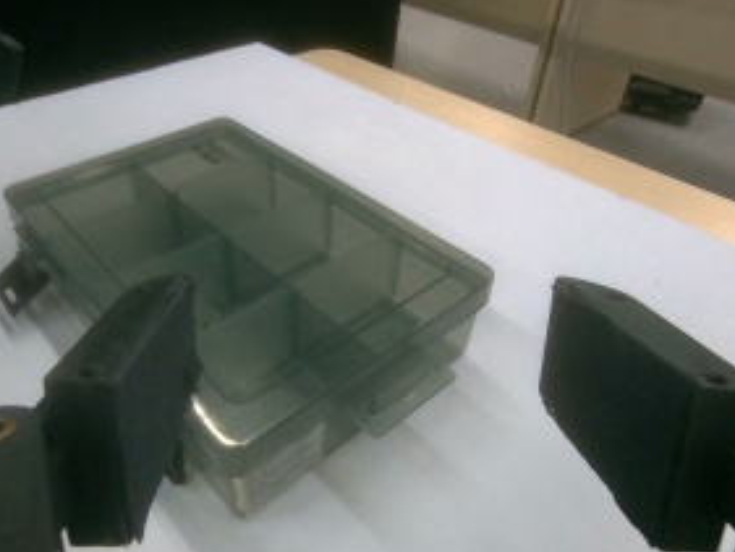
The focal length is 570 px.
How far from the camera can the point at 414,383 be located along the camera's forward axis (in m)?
0.203

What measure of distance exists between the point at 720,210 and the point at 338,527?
1.195 feet

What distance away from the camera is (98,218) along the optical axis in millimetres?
254

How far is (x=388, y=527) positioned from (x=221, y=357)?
0.271ft

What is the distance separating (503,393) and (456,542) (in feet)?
0.234

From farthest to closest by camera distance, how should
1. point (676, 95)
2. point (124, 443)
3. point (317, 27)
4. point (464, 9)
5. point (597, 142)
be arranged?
point (676, 95), point (597, 142), point (464, 9), point (317, 27), point (124, 443)

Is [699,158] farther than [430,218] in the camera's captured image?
Yes

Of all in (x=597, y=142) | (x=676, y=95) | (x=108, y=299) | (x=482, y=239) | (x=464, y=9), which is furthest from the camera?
(x=676, y=95)

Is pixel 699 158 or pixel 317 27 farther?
pixel 699 158

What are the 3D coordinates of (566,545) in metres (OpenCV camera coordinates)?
(0.067, 0.092, 0.199)

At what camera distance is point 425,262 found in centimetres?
25.1

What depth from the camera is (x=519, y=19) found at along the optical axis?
169.9 centimetres

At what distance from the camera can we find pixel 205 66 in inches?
20.50

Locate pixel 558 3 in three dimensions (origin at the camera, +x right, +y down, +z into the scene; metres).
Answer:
(0.512, -0.734, 1.573)

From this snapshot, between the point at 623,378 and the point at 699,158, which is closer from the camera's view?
the point at 623,378

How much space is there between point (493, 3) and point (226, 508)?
182.9 cm

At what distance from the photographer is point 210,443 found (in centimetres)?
16.7

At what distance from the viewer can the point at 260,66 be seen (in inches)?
20.81

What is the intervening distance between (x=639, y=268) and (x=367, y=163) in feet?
0.596

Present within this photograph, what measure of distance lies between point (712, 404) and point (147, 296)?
7.9 centimetres

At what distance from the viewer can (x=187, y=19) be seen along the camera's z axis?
3.051ft

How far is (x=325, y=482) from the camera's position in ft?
0.685

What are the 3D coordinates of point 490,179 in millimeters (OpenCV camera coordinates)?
(82, -65, 390)
